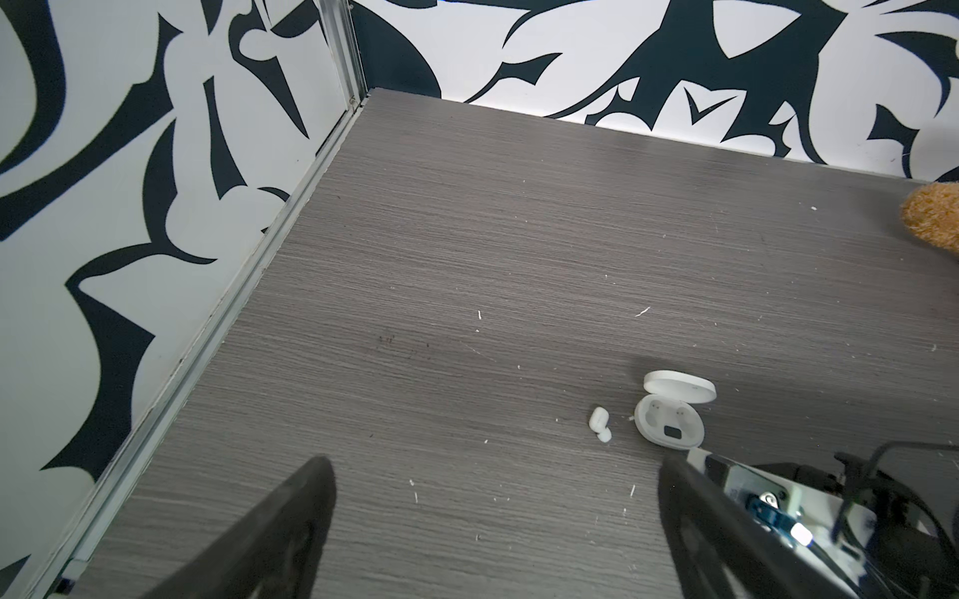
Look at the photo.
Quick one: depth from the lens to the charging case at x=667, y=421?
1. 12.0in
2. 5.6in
1.

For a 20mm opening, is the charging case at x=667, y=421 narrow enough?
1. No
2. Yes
1.

